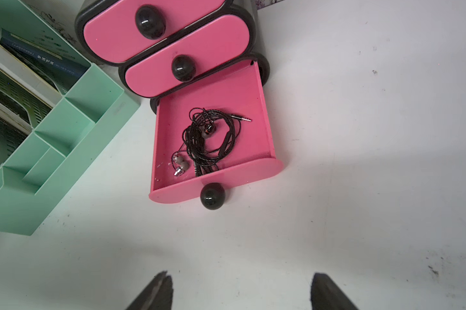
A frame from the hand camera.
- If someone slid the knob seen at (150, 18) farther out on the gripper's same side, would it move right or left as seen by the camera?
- left
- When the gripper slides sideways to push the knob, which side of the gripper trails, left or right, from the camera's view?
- right
